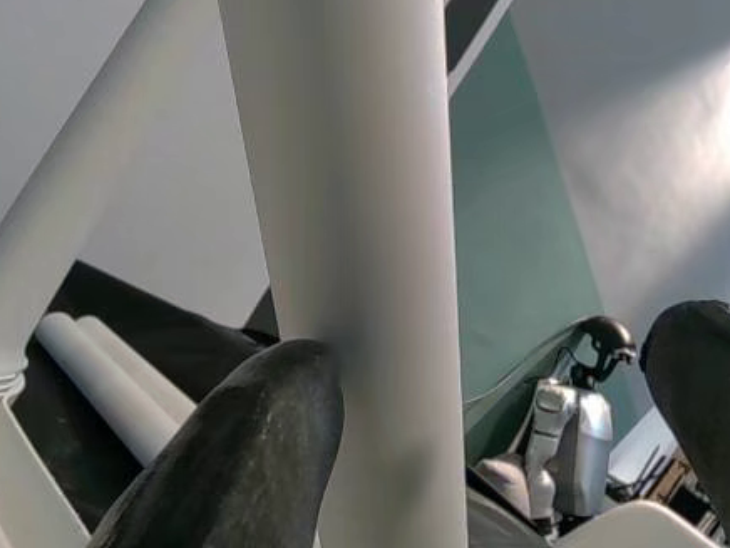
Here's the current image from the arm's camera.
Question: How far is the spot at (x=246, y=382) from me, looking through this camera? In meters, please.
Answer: ~0.080 meters

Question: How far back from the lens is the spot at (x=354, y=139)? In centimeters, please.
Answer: ~9.3 centimeters

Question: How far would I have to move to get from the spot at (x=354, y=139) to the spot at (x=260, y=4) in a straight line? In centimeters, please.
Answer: ~2.1 centimeters

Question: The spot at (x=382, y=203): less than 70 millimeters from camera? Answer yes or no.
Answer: No

